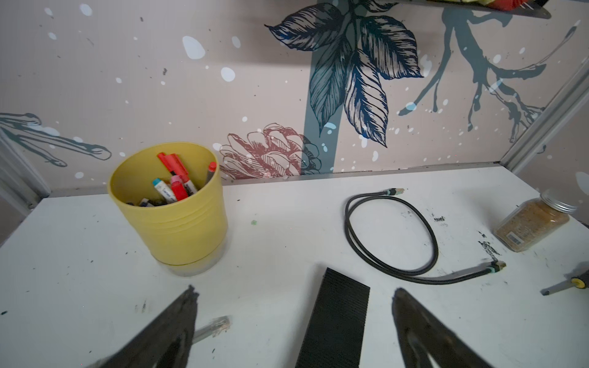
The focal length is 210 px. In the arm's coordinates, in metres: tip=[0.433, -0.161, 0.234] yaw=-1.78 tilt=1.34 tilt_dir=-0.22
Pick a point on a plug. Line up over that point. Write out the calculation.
Plug: at (219, 324)
Going straight down, the gripper lands: below the picture
Offset right in the picture ≈ -0.076 m
Offset up in the picture ≈ 0.055 m
Picture right, in the arm's axes = (cos(yaw), sin(yaw)) = (cos(-1.78), sin(-1.78)) = (-0.208, -0.978)
Picture up, in the arm's axes = (-sin(yaw), cos(yaw)) = (0.978, -0.208)
Move = offset right × picture right + offset up × picture up = -0.076 × (-0.208, -0.978) + 0.055 × (0.978, -0.208) = (0.070, 0.063) m
Goal = tip + move = (0.433, -0.161) + (0.070, 0.063) = (0.503, -0.098) m
Length of the move = √(0.070² + 0.063²) = 0.094 m
Lined up before moving (within 0.02 m)? 0.094 ≥ 0.02, so no
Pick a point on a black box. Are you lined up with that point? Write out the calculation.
Black box: at (335, 321)
Going straight down, the gripper lands: below the picture
Offset right in the picture ≈ 0.072 m
Offset up in the picture ≈ 0.053 m
Picture right, in the arm's axes = (cos(yaw), sin(yaw)) = (cos(-1.78), sin(-1.78)) = (-0.208, -0.978)
Picture up, in the arm's axes = (-sin(yaw), cos(yaw)) = (0.978, -0.208)
Move = offset right × picture right + offset up × picture up = 0.072 × (-0.208, -0.978) + 0.053 × (0.978, -0.208) = (0.037, -0.081) m
Goal = tip + move = (0.433, -0.161) + (0.037, -0.081) = (0.470, -0.242) m
Length of the move = √(0.037² + (-0.081)²) = 0.089 m
Lined up (within 0.02 m)? 0.089 ≥ 0.02, so no
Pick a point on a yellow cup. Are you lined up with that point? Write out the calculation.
Yellow cup: at (172, 216)
Going straight down, the gripper lands: below the picture
Offset right in the picture ≈ -0.119 m
Offset up in the picture ≈ 0.105 m
Picture right, in the arm's axes = (cos(yaw), sin(yaw)) = (cos(-1.78), sin(-1.78)) = (-0.208, -0.978)
Picture up, in the arm's axes = (-sin(yaw), cos(yaw)) = (0.978, -0.208)
Move = offset right × picture right + offset up × picture up = -0.119 × (-0.208, -0.978) + 0.105 × (0.978, -0.208) = (0.127, 0.095) m
Goal = tip + move = (0.433, -0.161) + (0.127, 0.095) = (0.560, -0.066) m
Length of the move = √(0.127² + 0.095²) = 0.159 m
Lined up (within 0.02 m)? 0.159 ≥ 0.02, so no
